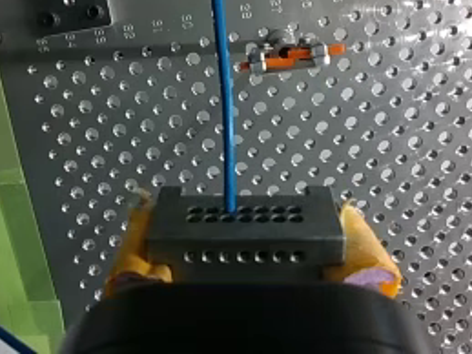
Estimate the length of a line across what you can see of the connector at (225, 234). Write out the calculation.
Real size ≈ 4.1 cm
Opposite edges: (148, 234), (341, 234)
Apparent size = 341 - 148 = 193 px
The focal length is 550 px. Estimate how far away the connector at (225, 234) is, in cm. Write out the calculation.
Distance = focal length * real size / apparent size = 550 * 4.1 / 193 = 11.7 cm
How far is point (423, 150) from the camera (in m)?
0.38
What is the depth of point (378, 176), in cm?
38.2
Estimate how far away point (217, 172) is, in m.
0.39
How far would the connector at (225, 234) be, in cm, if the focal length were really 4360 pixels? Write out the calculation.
Distance = focal length * real size / apparent size = 4360 * 4.1 / 193 = 92.6 cm
